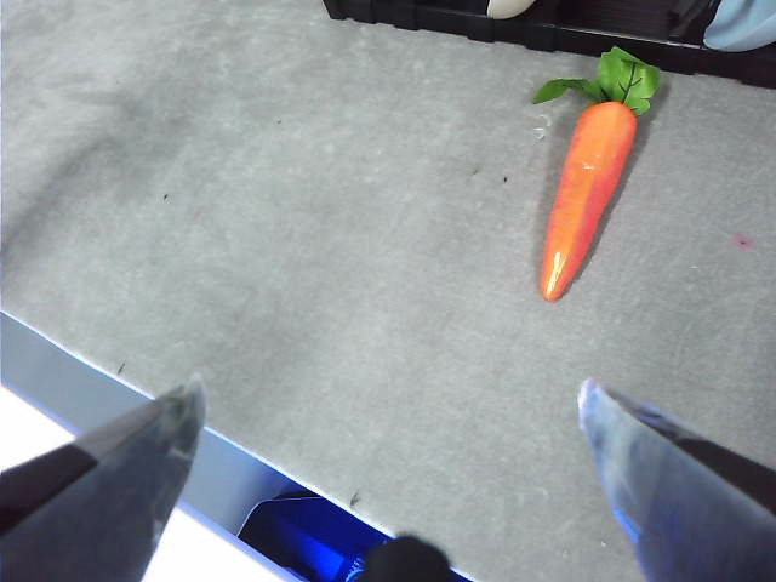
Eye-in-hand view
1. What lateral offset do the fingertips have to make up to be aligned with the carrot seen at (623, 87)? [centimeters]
right 15.8 cm
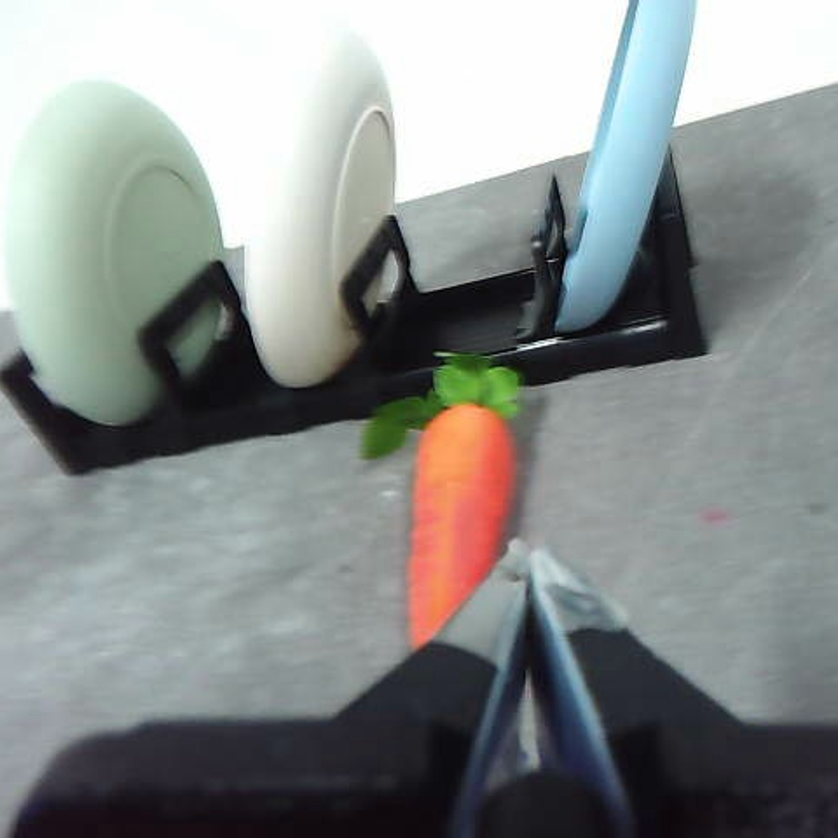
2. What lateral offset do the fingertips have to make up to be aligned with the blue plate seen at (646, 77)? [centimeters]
right 4.6 cm
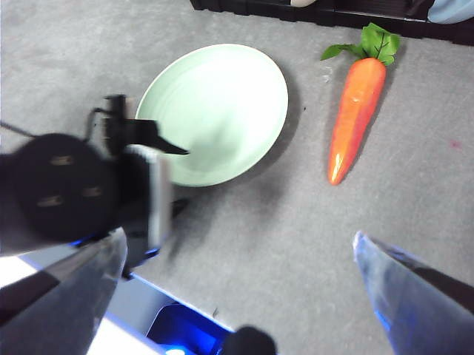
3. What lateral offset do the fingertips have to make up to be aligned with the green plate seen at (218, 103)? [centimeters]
left 3.2 cm
